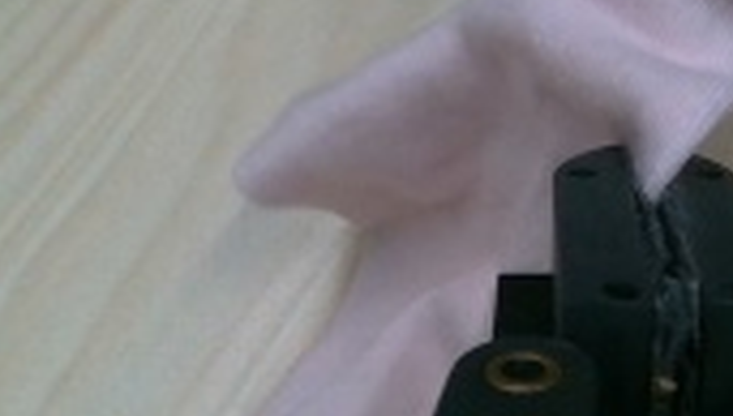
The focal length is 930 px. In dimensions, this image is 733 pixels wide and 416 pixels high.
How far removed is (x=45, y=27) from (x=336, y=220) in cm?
7.8

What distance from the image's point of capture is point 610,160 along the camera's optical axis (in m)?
0.09

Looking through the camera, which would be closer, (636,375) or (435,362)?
(636,375)

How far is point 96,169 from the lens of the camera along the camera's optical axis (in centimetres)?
18.9

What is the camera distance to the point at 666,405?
0.08 m

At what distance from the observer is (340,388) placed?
0.15 meters

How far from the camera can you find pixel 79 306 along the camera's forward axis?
176 mm

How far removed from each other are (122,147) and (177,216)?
0.77 inches

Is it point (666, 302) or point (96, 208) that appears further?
point (96, 208)

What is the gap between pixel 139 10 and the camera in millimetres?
204

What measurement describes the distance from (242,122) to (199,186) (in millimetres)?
15

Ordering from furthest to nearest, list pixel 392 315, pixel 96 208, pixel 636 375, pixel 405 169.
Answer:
pixel 96 208, pixel 392 315, pixel 405 169, pixel 636 375

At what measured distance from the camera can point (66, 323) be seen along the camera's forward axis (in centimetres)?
17.5

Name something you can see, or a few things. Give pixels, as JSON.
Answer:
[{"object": "sock", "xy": [550, 96]}]

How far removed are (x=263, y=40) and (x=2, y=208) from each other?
0.06 m

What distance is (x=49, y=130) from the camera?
0.19 meters

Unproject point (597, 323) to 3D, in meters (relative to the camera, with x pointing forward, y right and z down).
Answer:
(0.074, 0.019, 0.010)

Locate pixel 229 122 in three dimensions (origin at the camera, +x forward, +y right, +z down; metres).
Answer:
(0.189, -0.025, -0.017)
